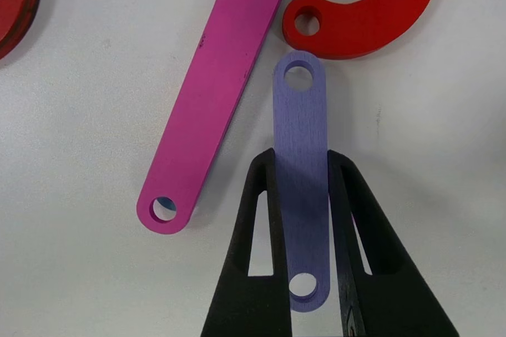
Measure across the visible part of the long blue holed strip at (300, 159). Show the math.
Physical size ≈ 8.9 cm
Endpoints: (298, 51), (305, 311)
Size in the image = sqrt((305 - 298)^2 + (311 - 51)^2) = 260 px
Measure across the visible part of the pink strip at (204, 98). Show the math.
Physical size ≈ 2.0 cm
Endpoints: (181, 89), (233, 111)
Size in the image = sqrt((233 - 181)^2 + (111 - 89)^2) = 56 px
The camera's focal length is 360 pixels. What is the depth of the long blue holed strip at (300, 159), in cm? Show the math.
Distance = focal length * physical size / size in the image = 360 * 8.9 / 260 = 12.3 cm
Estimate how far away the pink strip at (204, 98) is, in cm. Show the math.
Distance = focal length * physical size / size in the image = 360 * 2.0 / 56 = 12.9 cm
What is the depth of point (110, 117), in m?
0.135
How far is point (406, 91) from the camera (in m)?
0.136
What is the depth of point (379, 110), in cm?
13.6
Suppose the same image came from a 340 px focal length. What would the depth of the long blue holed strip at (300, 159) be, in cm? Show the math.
Distance = focal length * physical size / size in the image = 340 * 8.9 / 260 = 11.6 cm
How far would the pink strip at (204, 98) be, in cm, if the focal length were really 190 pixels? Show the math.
Distance = focal length * physical size / size in the image = 190 * 2.0 / 56 = 6.8 cm
